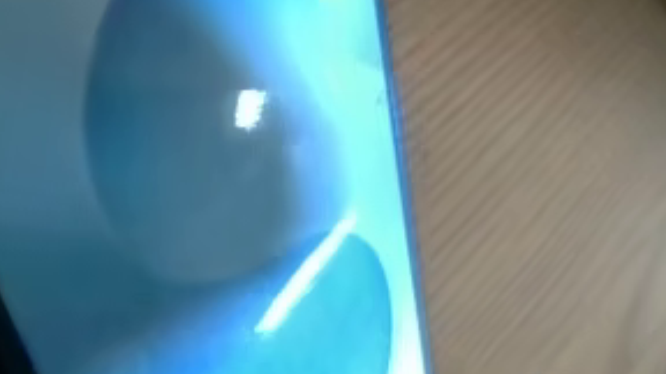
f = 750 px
camera to the spot at (572, 287) distance pls Answer: About 9.0 inches.
Which of the spot at (611, 363) and the spot at (463, 19) is at the greater distance from the camera? Answer: The spot at (611, 363).
Please identify which of the spot at (19, 197) and the spot at (442, 137) is nearest the camera. Answer: The spot at (19, 197).
